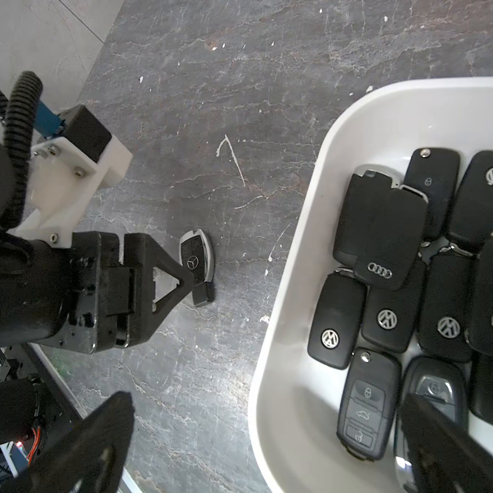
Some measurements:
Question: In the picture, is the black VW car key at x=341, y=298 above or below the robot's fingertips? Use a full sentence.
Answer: In the picture, the black VW car key at x=341, y=298 is above the robot's fingertips.

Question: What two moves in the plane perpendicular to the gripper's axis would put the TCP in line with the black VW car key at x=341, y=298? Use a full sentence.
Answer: The in-plane displacement from the gripper axis to the black VW car key at x=341, y=298 amounts to 5.1 cm to the right and 3.7 cm down.

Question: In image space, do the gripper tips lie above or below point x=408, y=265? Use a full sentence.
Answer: The gripper tips appear below point x=408, y=265 in the camera image.

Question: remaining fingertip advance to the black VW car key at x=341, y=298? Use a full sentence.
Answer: Along where the gripper points, the separation between its tips and the black VW car key at x=341, y=298 is 10.7 cm.

